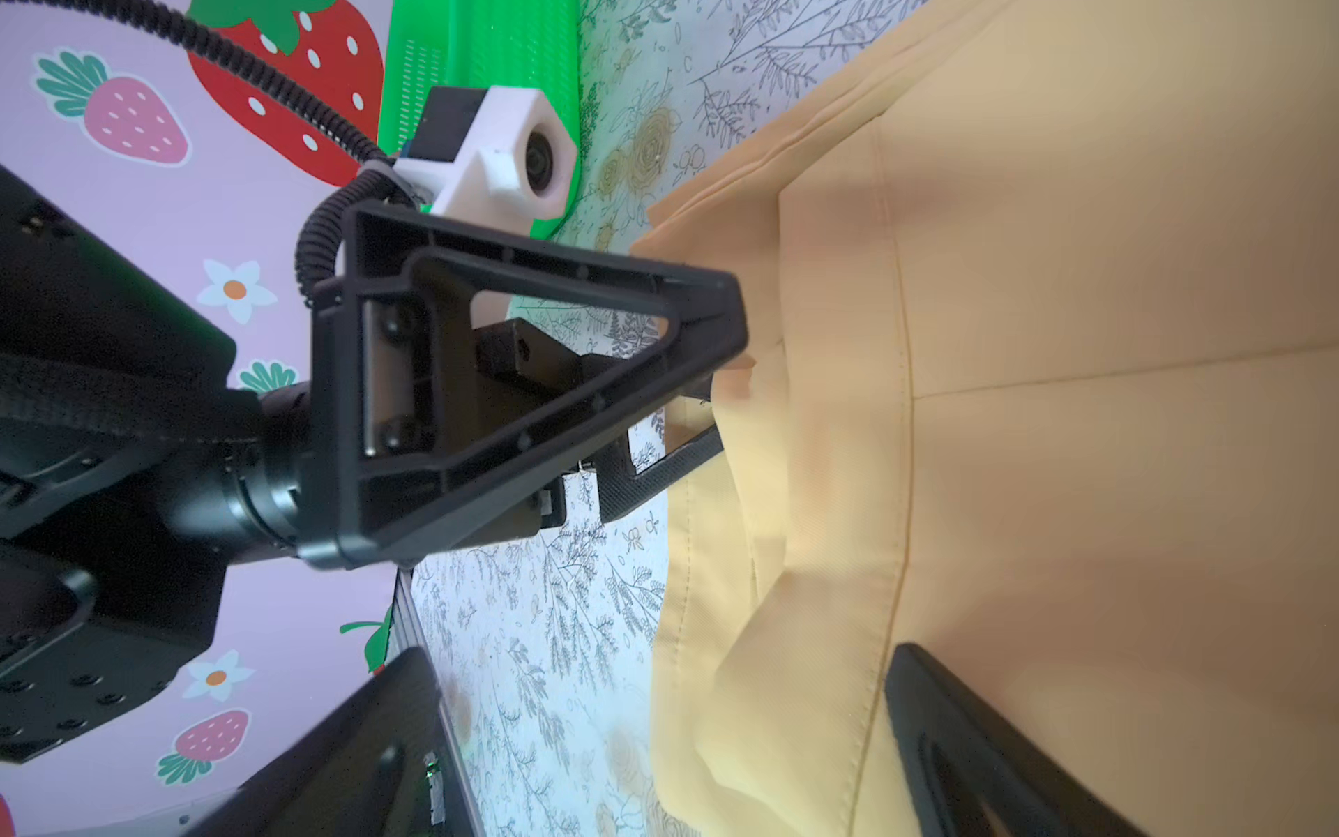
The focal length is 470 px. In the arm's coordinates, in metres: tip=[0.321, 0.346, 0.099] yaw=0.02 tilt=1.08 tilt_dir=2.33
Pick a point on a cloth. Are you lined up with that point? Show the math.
Cloth: pixel (1025, 475)
Going straight down, the gripper lands at: (779, 646)
Offset right in the image ≈ 0.055 m
Offset up in the image ≈ 0.036 m
Image right, in the arm's axes = (cos(yaw), sin(yaw)) = (cos(0.02), sin(0.02)) = (1.000, 0.020)
Image up, in the arm's axes = (-sin(yaw), cos(yaw)) = (-0.020, 1.000)
Move = offset right * image right + offset up * image up = 0.055 * (1.000, 0.020) + 0.036 * (-0.020, 1.000) = (0.054, 0.037) m
New position = tip + move = (0.321, 0.346) + (0.054, 0.037) = (0.375, 0.383) m
Distance to move = sqrt(0.054^2 + 0.037^2) = 0.065 m
Lined up (within 0.02 m)? 0.065 >= 0.02, so no
